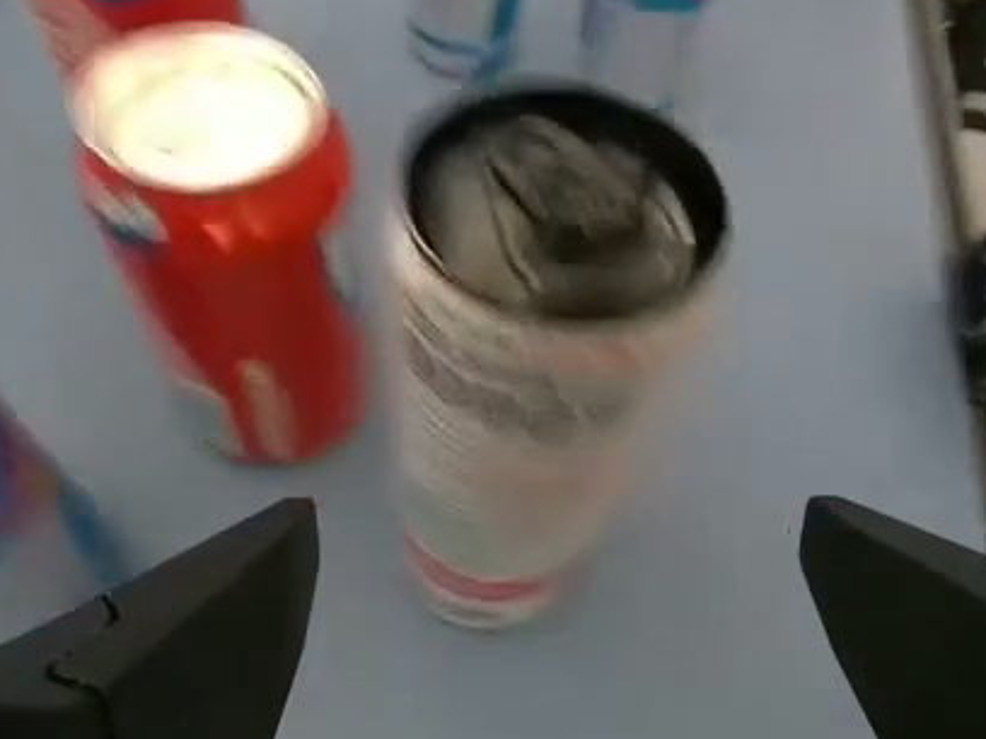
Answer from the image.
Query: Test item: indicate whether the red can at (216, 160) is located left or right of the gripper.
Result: Left.
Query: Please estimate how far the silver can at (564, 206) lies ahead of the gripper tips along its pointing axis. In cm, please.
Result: 3.2 cm.
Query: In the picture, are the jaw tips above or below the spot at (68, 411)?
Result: Below.
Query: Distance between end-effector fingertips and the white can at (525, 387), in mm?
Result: 22 mm.
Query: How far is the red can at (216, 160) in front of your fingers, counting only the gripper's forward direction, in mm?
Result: 78 mm.
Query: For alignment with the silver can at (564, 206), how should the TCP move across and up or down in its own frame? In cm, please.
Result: 0.2 cm right, 4.1 cm up.
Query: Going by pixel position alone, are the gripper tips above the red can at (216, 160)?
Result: No.
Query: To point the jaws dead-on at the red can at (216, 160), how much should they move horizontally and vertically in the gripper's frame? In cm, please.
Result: 6.9 cm left, 4.6 cm up.
